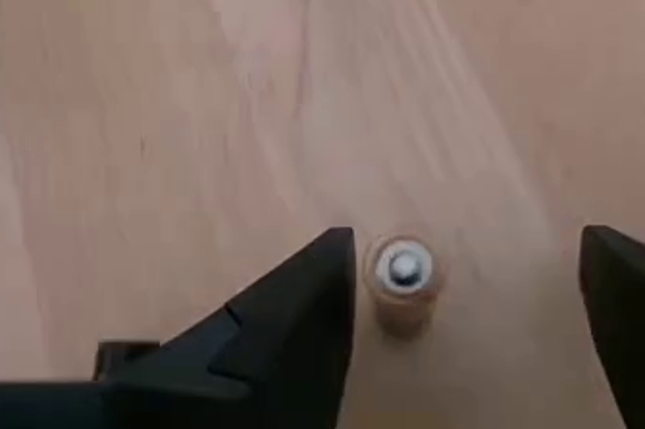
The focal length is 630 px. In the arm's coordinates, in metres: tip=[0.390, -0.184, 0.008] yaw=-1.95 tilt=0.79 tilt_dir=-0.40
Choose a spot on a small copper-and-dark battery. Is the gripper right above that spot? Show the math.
Small copper-and-dark battery: pixel (403, 279)
Spot straight below the gripper: (464, 266)
Offset right in the picture ≈ -0.012 m
Offset up in the picture ≈ -0.004 m
Picture right, in the arm's axes = (cos(yaw), sin(yaw)) = (cos(-1.95), sin(-1.95)) = (-0.370, -0.929)
Picture up, in the arm's axes = (-sin(yaw), cos(yaw)) = (0.929, -0.370)
Move = offset right × picture right + offset up × picture up = -0.012 × (-0.370, -0.929) + (-0.004) × (0.929, -0.370) = (0.001, 0.013) m
Goal = tip + move = (0.390, -0.184) + (0.001, 0.013) = (0.391, -0.171) m
Distance to move = √(0.001² + 0.013²) = 0.013 m
Lined up (within 0.02 m)? 0.013 < 0.02, so yes
